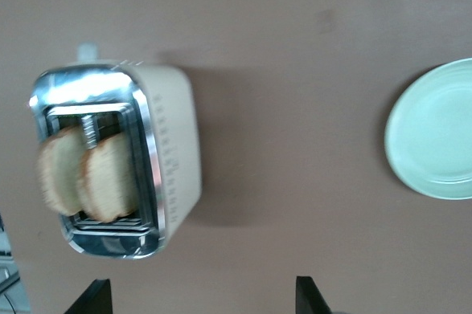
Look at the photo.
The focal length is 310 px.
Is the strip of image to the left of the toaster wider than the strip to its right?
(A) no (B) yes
A
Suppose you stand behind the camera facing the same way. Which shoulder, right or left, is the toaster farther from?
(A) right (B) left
A
